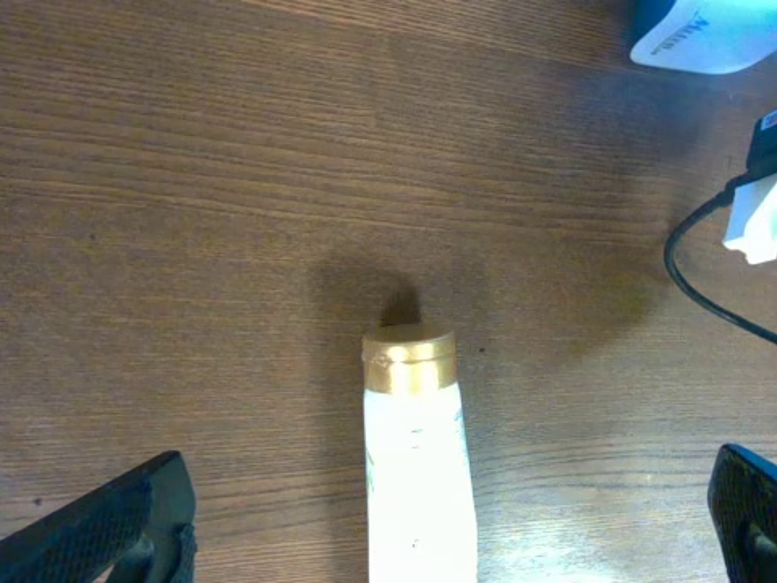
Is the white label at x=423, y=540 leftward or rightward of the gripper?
For the white label at x=423, y=540, it's left.
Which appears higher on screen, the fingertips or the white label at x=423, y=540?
The fingertips are higher in the picture.
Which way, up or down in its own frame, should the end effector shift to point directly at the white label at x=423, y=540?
It's down in the gripper's frame.
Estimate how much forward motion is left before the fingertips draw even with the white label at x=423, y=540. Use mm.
Around 105 millimetres to go.
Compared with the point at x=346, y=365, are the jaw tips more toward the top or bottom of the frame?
The jaw tips are nearer the bottom of the frame than the point at x=346, y=365.
